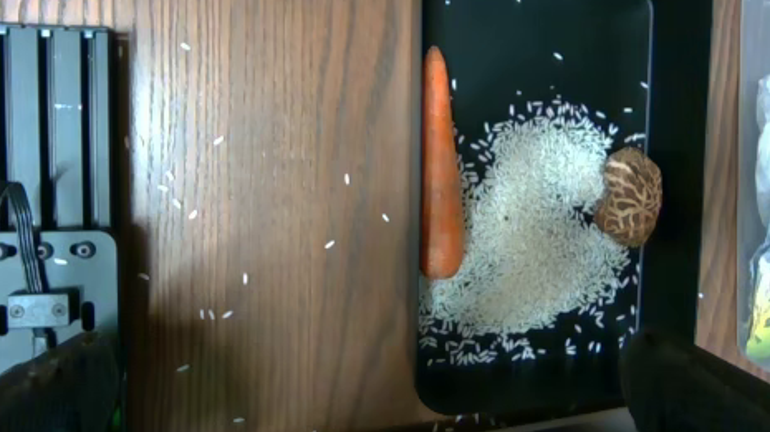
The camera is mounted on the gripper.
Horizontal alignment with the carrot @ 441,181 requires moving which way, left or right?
Right!

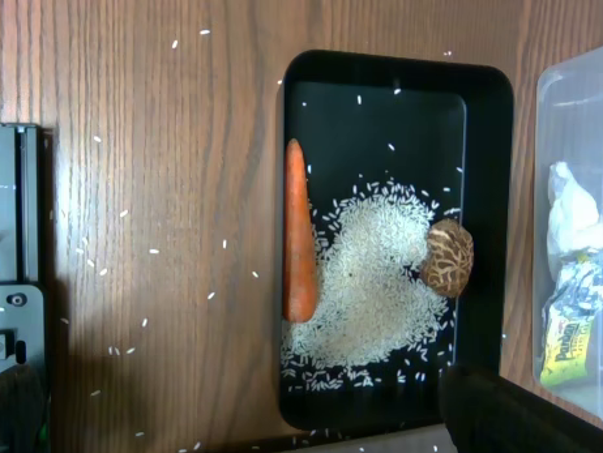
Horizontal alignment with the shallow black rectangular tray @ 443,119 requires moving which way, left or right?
Right!

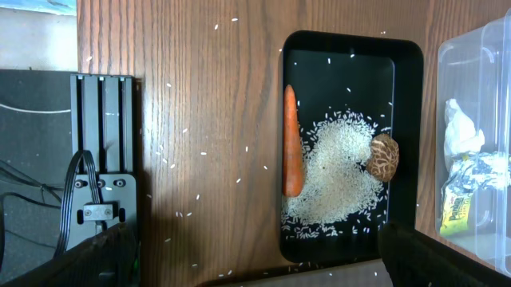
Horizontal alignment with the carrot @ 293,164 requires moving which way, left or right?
Right!

